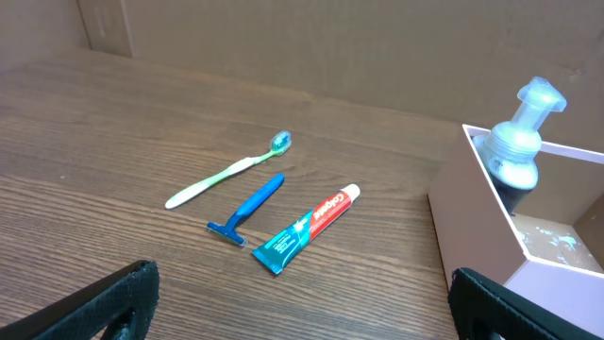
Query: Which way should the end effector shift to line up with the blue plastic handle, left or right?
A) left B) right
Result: A
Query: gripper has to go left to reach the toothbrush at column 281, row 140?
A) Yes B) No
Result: A
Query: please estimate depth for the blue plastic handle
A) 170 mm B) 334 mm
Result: B
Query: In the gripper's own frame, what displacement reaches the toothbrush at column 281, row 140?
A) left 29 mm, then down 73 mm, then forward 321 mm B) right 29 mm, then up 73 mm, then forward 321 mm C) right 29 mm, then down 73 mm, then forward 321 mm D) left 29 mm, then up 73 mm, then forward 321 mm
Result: A
